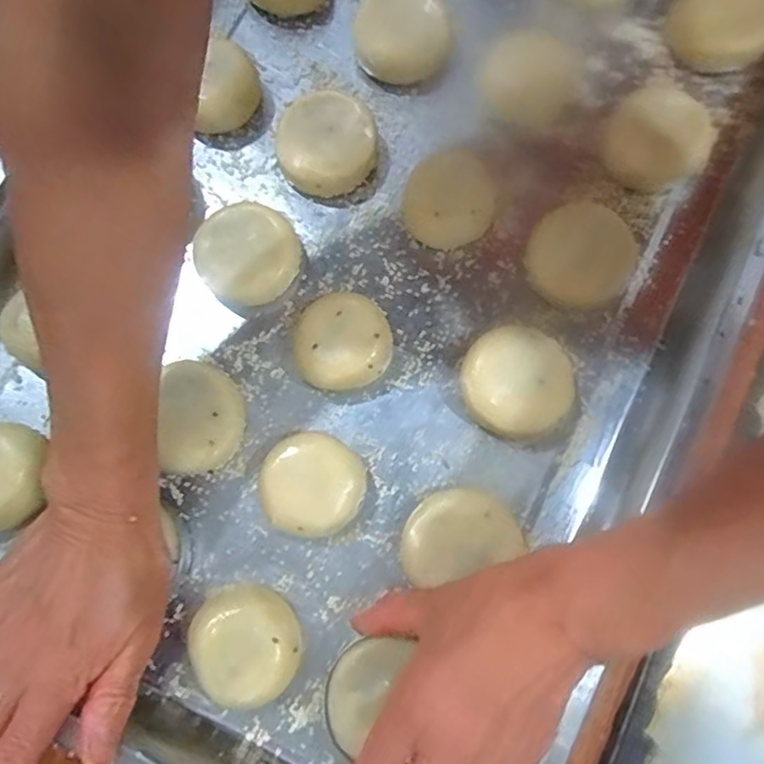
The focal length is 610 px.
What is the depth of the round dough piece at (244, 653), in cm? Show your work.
Opposite edges: (244, 582), (244, 709)
Real size ≈ 6.4 cm
Size in the image = 709 − 582 = 127 px
Depth = focal length × real size ÷ size in the image = 610 × 6.4 ÷ 127 = 30.7 cm
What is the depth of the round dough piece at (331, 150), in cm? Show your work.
Opposite edges: (325, 90), (325, 198)
Real size ≈ 6.6 cm
Size in the image = 198 − 90 = 108 px
Depth = focal length × real size ÷ size in the image = 610 × 6.6 ÷ 108 = 37.3 cm
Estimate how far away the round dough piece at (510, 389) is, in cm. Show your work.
Opposite edges: (459, 381), (574, 381)
Real size ≈ 6.4 cm
Size in the image = 574 − 459 = 115 px
Depth = focal length × real size ÷ size in the image = 610 × 6.4 ÷ 115 = 33.9 cm
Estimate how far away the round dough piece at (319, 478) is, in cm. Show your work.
Opposite edges: (258, 485), (367, 485)
Real size ≈ 5.9 cm
Size in the image = 367 − 258 = 109 px
Depth = focal length × real size ÷ size in the image = 610 × 5.9 ÷ 109 = 33.0 cm
